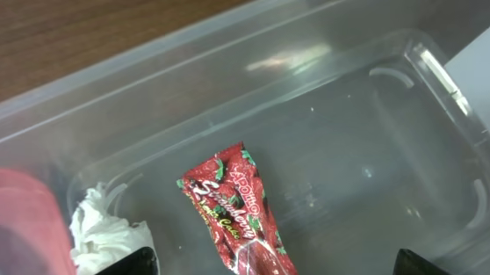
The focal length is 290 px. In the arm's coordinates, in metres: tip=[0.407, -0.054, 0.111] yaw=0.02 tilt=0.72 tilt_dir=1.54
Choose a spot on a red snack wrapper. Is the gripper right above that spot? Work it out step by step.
Red snack wrapper: pixel (247, 233)
Spot straight below the gripper: (267, 251)
Gap right in the picture ≈ -0.015 m
Gap up in the picture ≈ 0.012 m
Picture right, in the arm's axes = (cos(yaw), sin(yaw)) = (cos(0.02), sin(0.02)) = (1.000, 0.020)
Picture up, in the arm's axes = (-sin(yaw), cos(yaw)) = (-0.020, 1.000)
Move = gap right · picture right + gap up · picture up = -0.015 · (1.000, 0.020) + 0.012 · (-0.020, 1.000) = (-0.015, 0.012) m
Goal = tip + move = (0.407, -0.054) + (-0.015, 0.012) = (0.392, -0.042) m
Length of the move = √((-0.015)² + 0.012²) = 0.019 m
Lined up (within 0.02 m)? 0.019 < 0.02, so yes
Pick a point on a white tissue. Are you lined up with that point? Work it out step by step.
White tissue: pixel (102, 237)
Spot straight below the gripper: (267, 251)
Gap right in the picture ≈ -0.105 m
Gap up in the picture ≈ 0.007 m
Picture right, in the arm's axes = (cos(yaw), sin(yaw)) = (cos(0.02), sin(0.02)) = (1.000, 0.020)
Picture up, in the arm's axes = (-sin(yaw), cos(yaw)) = (-0.020, 1.000)
Move = gap right · picture right + gap up · picture up = -0.105 · (1.000, 0.020) + 0.007 · (-0.020, 1.000) = (-0.105, 0.005) m
Goal = tip + move = (0.407, -0.054) + (-0.105, 0.005) = (0.302, -0.049) m
Length of the move = √((-0.105)² + 0.005²) = 0.105 m
Lined up (within 0.02 m)? 0.105 ≥ 0.02, so no
